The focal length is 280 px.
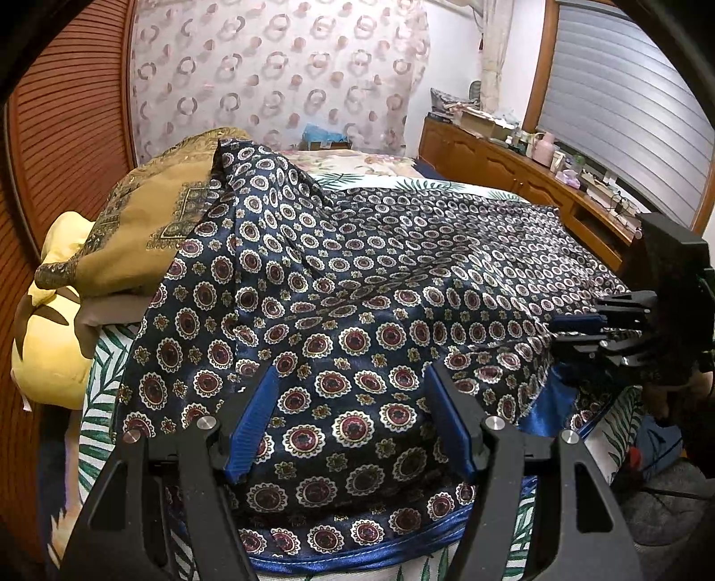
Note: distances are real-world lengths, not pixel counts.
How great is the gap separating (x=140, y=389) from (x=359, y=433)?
0.305 feet

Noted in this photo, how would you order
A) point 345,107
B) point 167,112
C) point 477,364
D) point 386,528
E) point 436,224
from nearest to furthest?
point 386,528
point 477,364
point 436,224
point 167,112
point 345,107

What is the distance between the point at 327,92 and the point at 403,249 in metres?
1.986

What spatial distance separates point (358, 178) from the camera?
14.59 inches

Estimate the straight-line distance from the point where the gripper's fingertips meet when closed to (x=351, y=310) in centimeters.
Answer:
3.5

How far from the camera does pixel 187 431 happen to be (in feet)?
0.212

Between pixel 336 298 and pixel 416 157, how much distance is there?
237.0 cm

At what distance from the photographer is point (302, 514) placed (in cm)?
9.2

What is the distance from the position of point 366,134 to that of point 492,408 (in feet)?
7.251

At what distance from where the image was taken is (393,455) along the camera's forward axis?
10.2cm

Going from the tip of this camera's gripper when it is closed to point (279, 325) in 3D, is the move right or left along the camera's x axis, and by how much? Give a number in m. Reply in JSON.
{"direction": "left", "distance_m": 0.040}

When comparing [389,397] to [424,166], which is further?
[424,166]

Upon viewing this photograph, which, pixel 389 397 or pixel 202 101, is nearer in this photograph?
pixel 389 397

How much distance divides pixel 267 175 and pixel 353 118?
2.019m

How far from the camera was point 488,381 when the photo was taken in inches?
4.73

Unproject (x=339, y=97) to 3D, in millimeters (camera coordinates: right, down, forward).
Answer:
(-78, -1482, 1612)

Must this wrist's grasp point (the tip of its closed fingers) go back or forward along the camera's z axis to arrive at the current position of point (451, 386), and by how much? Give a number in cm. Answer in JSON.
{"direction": "back", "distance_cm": 3.6}

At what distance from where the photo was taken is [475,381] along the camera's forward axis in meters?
0.121

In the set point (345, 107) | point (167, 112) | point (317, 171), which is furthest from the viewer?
point (345, 107)

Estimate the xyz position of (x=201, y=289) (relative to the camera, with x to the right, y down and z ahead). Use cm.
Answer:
(-7.8, -0.6, 12.9)

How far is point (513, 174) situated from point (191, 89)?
7.039 ft

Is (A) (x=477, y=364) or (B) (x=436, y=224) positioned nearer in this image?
(A) (x=477, y=364)

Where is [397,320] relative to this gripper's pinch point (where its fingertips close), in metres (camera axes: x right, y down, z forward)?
(0.025, -0.025, 0.014)

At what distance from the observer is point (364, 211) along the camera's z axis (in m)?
0.276

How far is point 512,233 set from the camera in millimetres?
320

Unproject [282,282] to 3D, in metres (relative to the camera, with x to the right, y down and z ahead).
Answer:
(-0.044, -0.012, 0.175)

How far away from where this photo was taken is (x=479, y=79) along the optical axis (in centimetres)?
157.9
